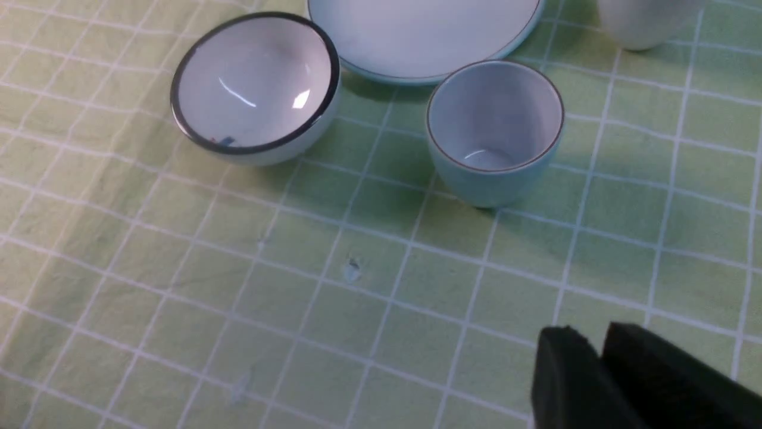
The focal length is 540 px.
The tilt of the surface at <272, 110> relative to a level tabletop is 11 degrees.
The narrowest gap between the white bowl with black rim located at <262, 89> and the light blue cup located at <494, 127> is 0.065 meters.
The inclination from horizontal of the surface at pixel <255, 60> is 38 degrees.
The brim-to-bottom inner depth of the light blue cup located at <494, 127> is 0.074 meters.
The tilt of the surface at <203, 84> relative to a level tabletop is 48 degrees.
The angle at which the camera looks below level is 64 degrees.
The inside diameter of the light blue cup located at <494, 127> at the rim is 0.067 meters.
